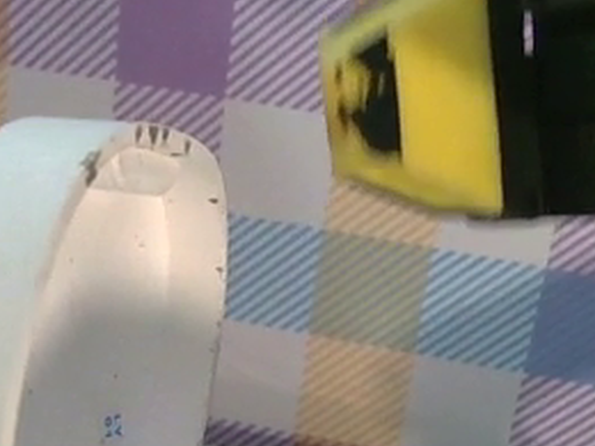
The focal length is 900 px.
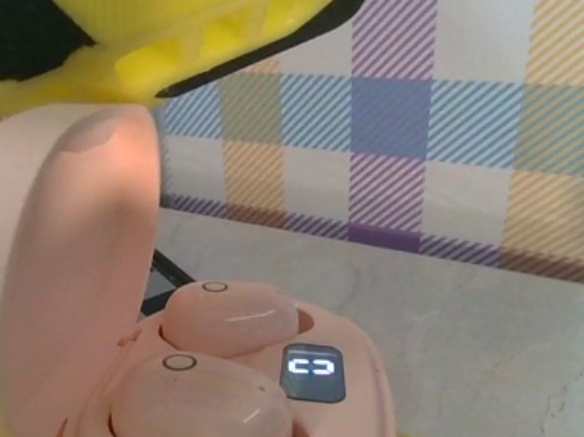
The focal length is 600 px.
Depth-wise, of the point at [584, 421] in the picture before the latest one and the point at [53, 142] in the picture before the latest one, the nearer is the point at [53, 142] in the picture before the latest one.
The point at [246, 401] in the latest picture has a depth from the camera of 7 cm.
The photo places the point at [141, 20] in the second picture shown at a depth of 8 cm.
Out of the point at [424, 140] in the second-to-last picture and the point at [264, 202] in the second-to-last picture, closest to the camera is the point at [424, 140] in the second-to-last picture.
